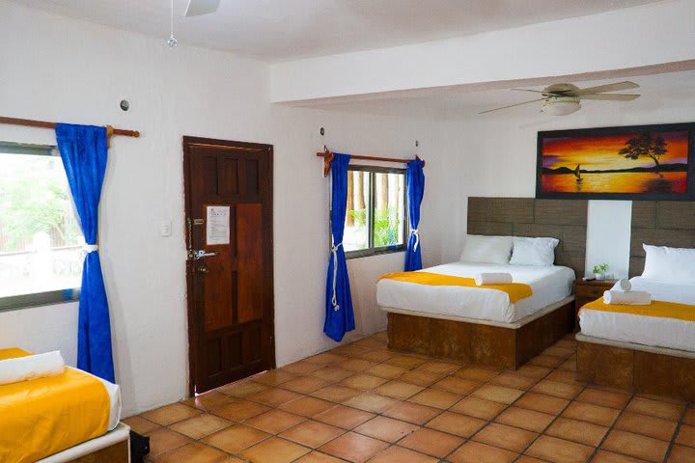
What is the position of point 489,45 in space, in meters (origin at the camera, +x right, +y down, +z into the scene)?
(0.94, -1.22, 3.71)

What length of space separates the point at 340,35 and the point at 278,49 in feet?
2.04

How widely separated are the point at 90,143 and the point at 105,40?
70 centimetres

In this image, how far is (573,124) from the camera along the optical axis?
6367 mm

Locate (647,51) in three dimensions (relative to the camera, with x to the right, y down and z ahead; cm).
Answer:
(171, -102, 321)

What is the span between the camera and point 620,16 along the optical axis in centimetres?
327

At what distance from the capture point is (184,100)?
13.5ft

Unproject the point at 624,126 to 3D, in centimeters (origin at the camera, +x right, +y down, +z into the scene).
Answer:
(297, -113, 607)

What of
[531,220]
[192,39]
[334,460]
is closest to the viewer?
[334,460]

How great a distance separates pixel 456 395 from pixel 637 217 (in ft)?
10.5

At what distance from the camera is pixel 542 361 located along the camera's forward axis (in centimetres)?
513

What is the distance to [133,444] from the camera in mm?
3137

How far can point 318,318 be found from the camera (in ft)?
17.8

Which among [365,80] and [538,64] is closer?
[538,64]

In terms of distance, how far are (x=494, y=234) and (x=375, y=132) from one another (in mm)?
2119

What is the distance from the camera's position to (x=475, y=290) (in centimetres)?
494

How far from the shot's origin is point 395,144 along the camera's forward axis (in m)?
6.35

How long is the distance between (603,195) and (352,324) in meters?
3.14

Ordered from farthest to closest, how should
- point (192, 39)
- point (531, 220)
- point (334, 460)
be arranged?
point (531, 220)
point (192, 39)
point (334, 460)

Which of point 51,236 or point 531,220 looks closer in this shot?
point 51,236

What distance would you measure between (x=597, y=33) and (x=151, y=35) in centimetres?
285

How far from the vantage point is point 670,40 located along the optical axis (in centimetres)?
314

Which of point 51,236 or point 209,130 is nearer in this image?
point 51,236
